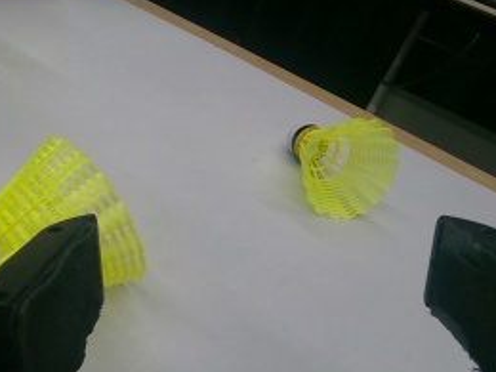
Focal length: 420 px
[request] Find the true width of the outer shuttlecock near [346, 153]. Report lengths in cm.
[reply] Looks like 6.1 cm.
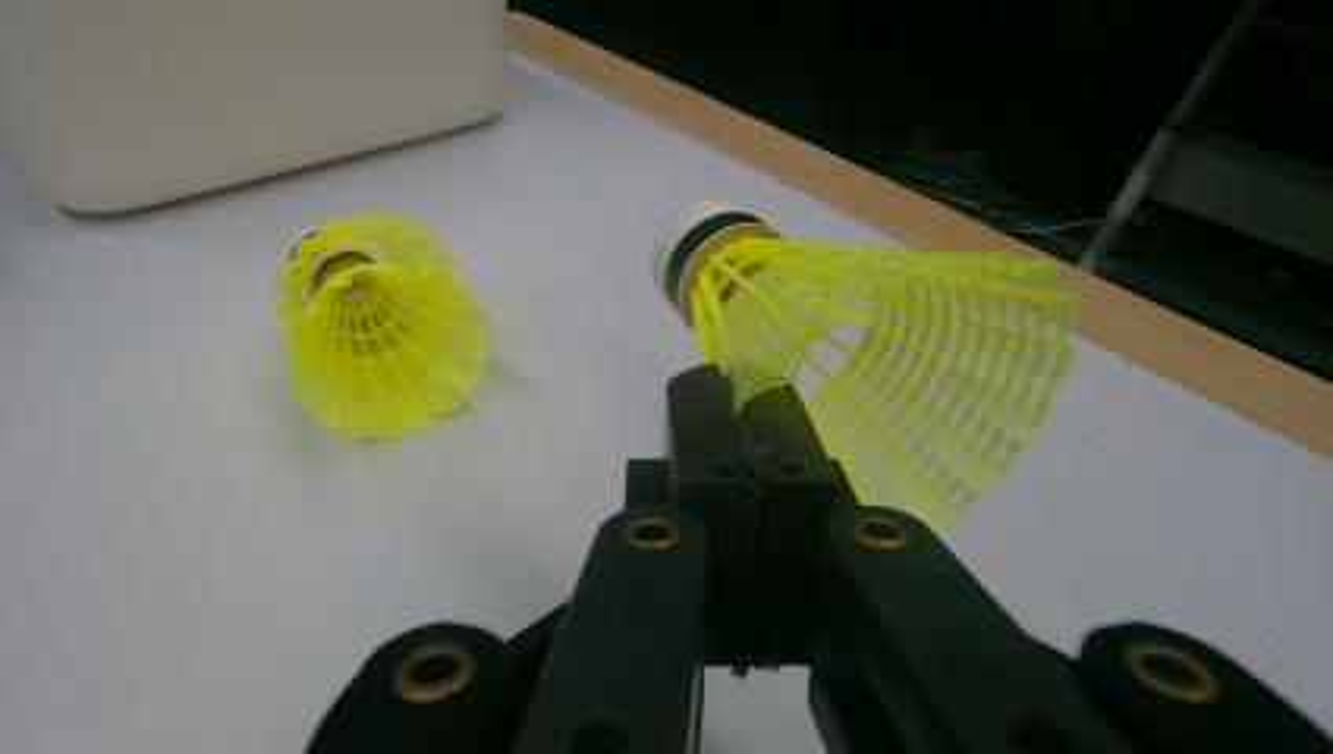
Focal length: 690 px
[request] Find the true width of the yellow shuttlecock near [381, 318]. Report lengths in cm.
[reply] Looks like 6.2 cm.
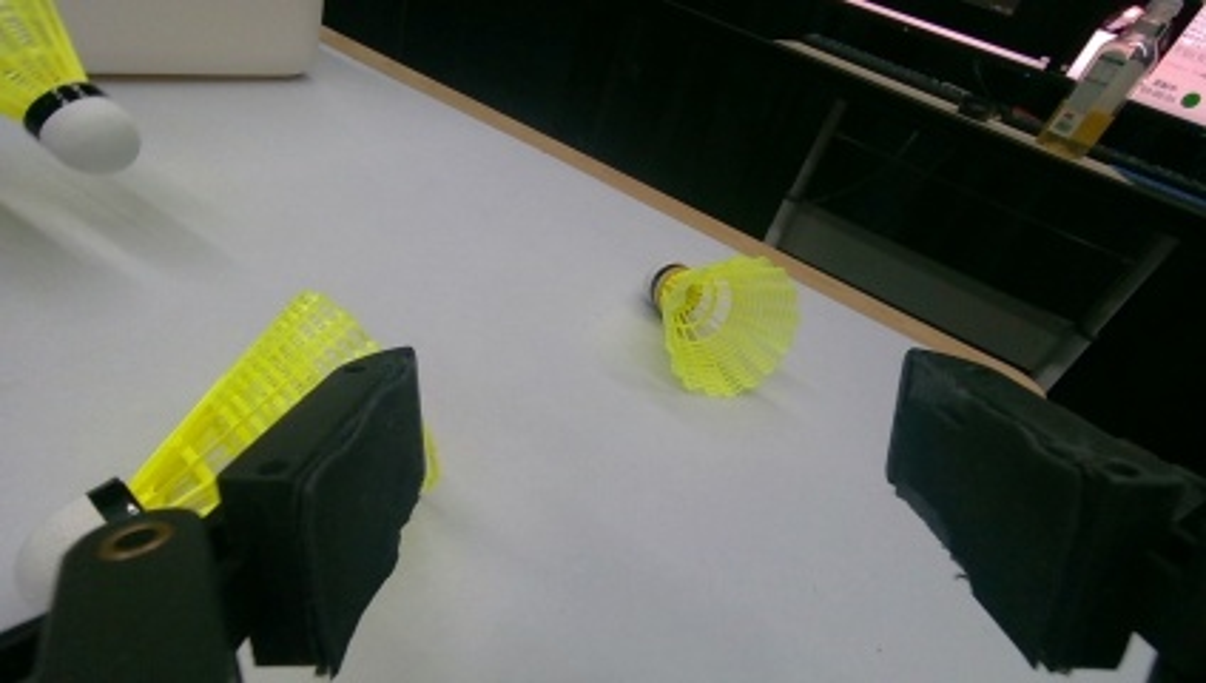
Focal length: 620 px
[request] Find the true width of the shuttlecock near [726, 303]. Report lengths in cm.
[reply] Looks like 6.0 cm.
